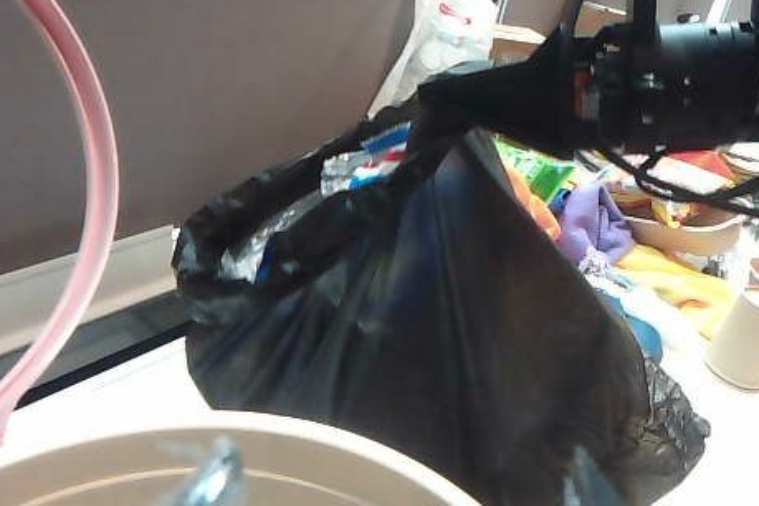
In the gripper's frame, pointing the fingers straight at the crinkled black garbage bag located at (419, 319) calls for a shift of 2.3 cm left and 17.9 cm down.
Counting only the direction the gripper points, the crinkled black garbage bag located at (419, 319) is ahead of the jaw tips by 24.6 cm.
